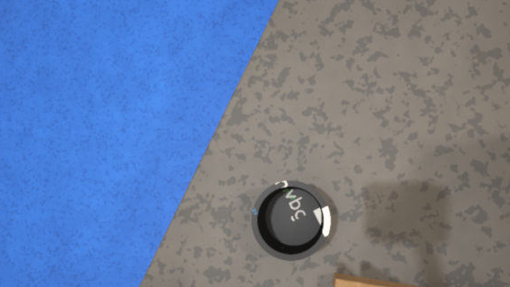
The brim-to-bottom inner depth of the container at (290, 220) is 0.03 m.
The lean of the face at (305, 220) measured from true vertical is 90 deg.
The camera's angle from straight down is 14 deg.
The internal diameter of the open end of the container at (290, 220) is 0.05 m.
